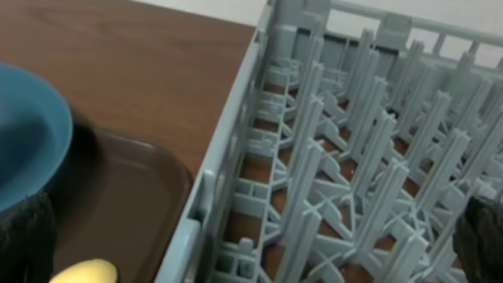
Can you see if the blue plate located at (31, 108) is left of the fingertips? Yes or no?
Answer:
yes
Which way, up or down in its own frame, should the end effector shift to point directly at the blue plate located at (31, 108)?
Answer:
down
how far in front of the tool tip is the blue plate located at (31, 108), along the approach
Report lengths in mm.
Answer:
215 millimetres
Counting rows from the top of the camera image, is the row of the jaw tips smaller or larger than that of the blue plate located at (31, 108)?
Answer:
larger
